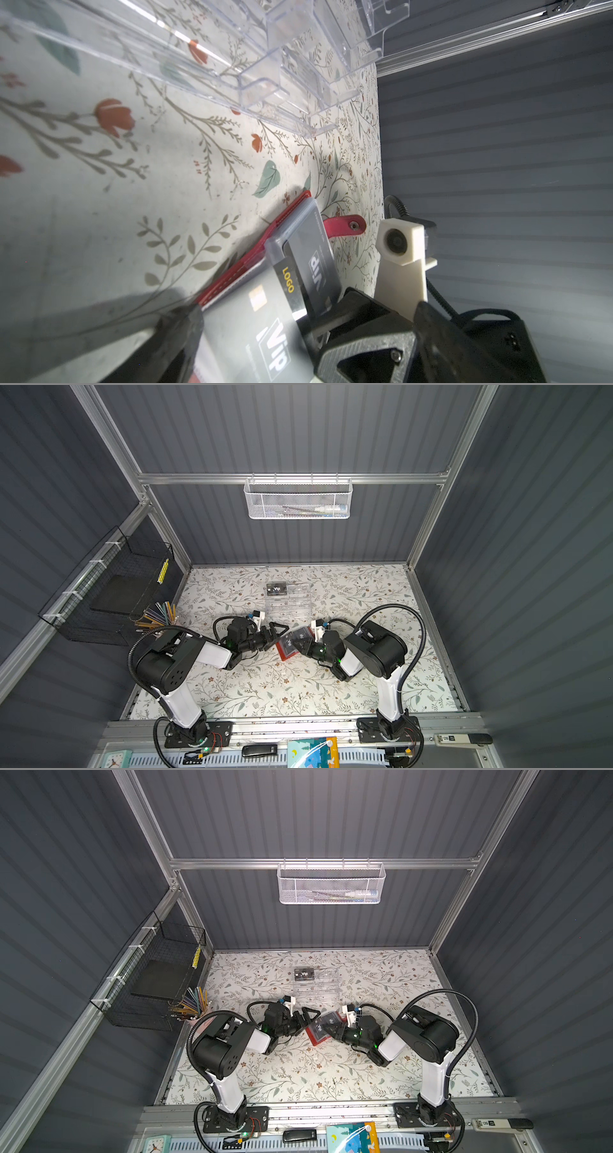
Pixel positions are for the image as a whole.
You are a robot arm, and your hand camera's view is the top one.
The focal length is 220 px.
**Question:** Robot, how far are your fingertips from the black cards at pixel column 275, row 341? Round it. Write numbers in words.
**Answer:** Four centimetres.

